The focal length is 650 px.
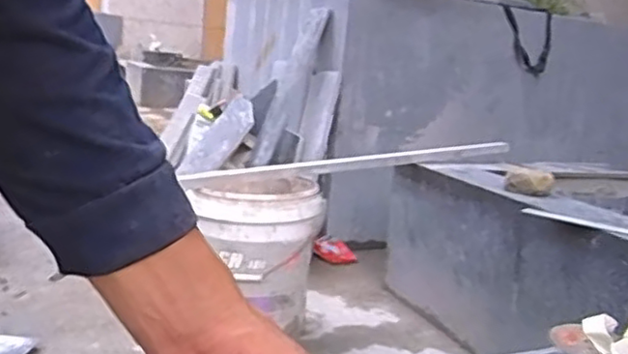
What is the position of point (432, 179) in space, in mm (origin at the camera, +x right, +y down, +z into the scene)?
(336, 6, 1821)

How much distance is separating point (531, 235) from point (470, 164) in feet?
1.773

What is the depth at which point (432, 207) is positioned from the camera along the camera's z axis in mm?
1814

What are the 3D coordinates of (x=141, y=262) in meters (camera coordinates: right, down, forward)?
(-0.091, 0.045, 0.358)

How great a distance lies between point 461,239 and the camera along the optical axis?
5.547ft

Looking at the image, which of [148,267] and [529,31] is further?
[529,31]

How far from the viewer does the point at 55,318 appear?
1785 millimetres

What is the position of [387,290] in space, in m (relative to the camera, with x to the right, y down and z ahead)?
(0.233, 0.352, 2.032)

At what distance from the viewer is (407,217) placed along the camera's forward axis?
1971 millimetres

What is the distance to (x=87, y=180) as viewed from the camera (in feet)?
1.125

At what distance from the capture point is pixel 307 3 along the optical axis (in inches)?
102.52

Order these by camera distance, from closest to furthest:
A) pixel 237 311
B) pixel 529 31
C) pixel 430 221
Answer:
pixel 237 311, pixel 430 221, pixel 529 31

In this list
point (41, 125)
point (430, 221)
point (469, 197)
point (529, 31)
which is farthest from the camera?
point (529, 31)

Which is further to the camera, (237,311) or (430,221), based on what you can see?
(430,221)

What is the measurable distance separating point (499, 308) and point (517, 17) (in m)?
1.500

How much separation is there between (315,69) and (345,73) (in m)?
0.153

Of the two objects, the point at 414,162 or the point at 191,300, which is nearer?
the point at 191,300

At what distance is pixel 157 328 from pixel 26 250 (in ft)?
7.097

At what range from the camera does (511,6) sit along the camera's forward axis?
8.620 feet

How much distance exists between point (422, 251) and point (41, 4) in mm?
1650

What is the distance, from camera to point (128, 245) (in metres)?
0.352

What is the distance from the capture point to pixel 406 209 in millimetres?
1973

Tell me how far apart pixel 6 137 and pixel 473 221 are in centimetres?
142.3
